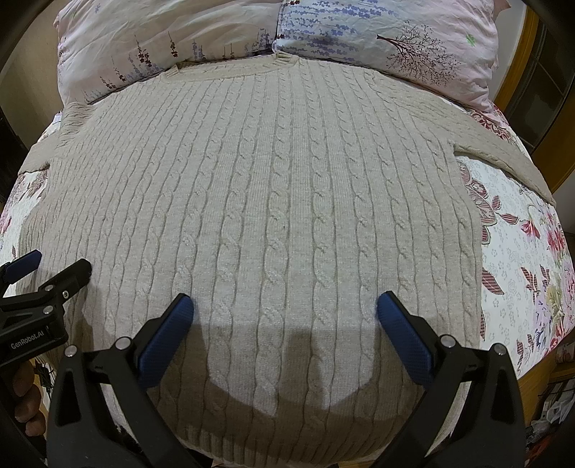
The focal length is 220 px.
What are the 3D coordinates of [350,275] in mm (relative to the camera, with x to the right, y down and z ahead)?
(35, 22, 115)

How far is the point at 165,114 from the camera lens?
187mm

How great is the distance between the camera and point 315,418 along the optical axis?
0.266 ft

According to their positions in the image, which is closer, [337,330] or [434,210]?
[337,330]

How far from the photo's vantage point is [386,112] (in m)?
0.18

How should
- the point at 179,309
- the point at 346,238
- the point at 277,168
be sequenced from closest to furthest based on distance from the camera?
1. the point at 179,309
2. the point at 346,238
3. the point at 277,168

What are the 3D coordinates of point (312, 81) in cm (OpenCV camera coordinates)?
(2.9, -17.5, 20.7)

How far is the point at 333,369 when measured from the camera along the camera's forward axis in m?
0.09

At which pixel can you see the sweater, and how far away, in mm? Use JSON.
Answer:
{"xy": [443, 246], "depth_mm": 120}

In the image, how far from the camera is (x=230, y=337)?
0.10 m

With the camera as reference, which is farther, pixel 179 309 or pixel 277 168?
pixel 277 168

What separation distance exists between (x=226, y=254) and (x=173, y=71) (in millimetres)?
335

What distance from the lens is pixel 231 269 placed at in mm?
117

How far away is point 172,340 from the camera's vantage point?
0.08 metres

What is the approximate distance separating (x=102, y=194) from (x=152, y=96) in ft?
0.57

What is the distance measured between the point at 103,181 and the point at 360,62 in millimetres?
354

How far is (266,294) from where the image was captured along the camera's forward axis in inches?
4.39

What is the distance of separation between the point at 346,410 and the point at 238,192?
14.3 cm
